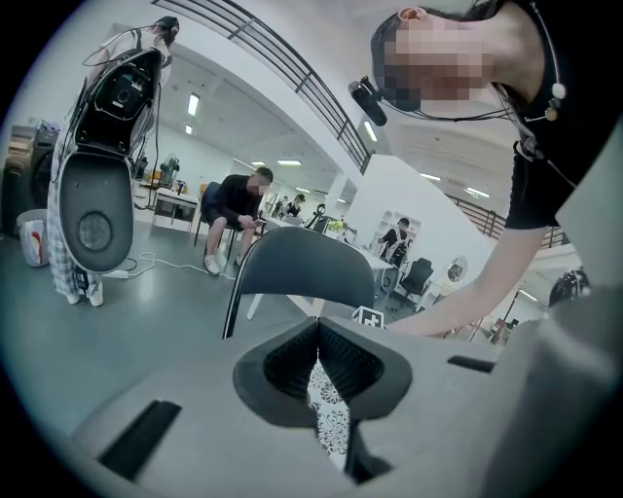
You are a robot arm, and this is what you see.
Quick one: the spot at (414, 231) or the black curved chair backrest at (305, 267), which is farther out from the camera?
It's the spot at (414, 231).
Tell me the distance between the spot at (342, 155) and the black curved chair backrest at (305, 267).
3.74 meters
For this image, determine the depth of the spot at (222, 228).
Around 1.19 meters.
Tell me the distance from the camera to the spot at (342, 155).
3.23 meters from the camera.
